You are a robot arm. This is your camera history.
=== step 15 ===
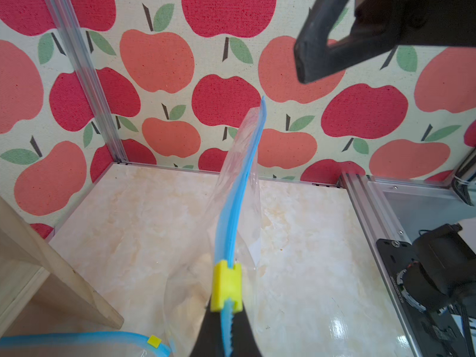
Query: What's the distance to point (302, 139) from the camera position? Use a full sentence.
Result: In camera coordinates, point (302, 139) has a depth of 56.6 cm.
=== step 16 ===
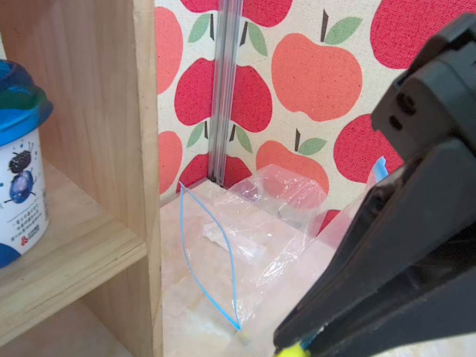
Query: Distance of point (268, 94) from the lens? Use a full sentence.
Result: The camera's distance to point (268, 94) comes out to 66.6 cm.
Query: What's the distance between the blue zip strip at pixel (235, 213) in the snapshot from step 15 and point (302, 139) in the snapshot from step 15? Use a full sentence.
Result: The vector from the blue zip strip at pixel (235, 213) in the snapshot from step 15 to point (302, 139) in the snapshot from step 15 has a length of 51.8 cm.
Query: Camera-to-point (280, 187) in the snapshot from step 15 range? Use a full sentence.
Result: By my estimate, point (280, 187) in the snapshot from step 15 is 57.6 cm from the camera.
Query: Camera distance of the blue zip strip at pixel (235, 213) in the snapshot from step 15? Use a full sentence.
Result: The picture puts the blue zip strip at pixel (235, 213) in the snapshot from step 15 at a depth of 9.5 cm.
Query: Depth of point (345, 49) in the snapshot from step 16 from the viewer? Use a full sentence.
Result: Point (345, 49) in the snapshot from step 16 lies at roughly 53.9 cm from the camera.
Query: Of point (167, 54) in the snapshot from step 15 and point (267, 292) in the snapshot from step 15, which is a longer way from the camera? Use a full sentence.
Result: Looking at point (167, 54) in the snapshot from step 15 and point (267, 292) in the snapshot from step 15, the one further back is point (167, 54) in the snapshot from step 15.
